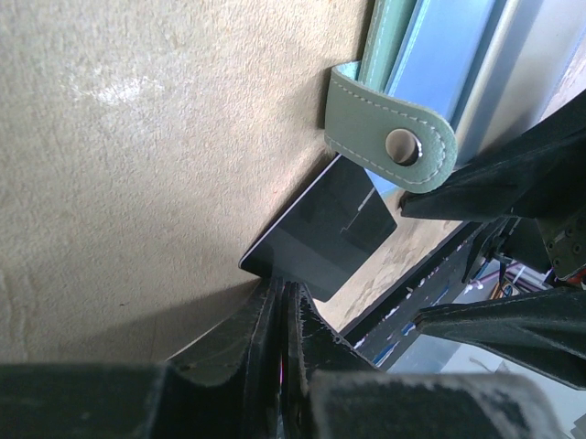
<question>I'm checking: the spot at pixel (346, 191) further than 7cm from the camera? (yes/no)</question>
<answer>yes</answer>
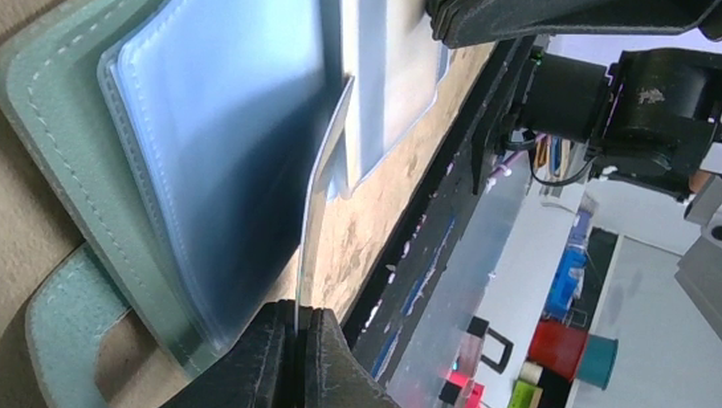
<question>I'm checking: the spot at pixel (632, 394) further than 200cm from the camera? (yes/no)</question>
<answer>yes</answer>
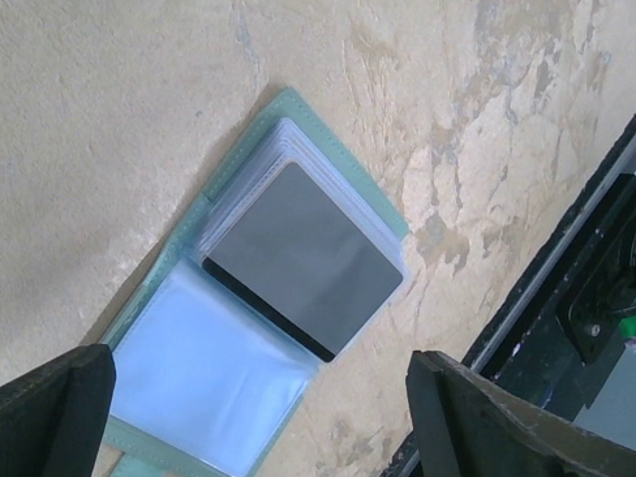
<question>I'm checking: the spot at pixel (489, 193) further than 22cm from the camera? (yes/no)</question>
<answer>yes</answer>
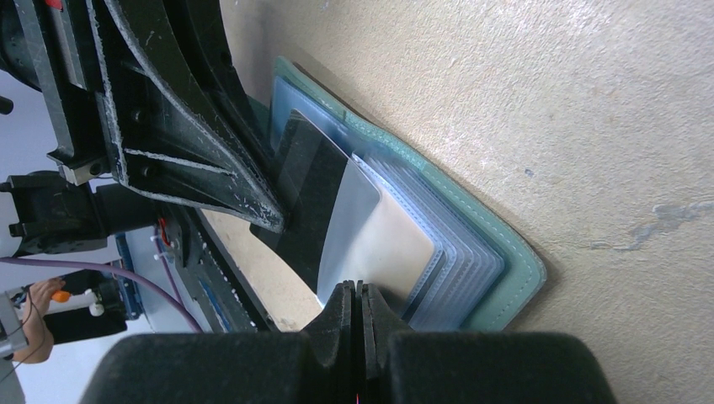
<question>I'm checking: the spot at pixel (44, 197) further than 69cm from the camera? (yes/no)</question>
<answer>no</answer>
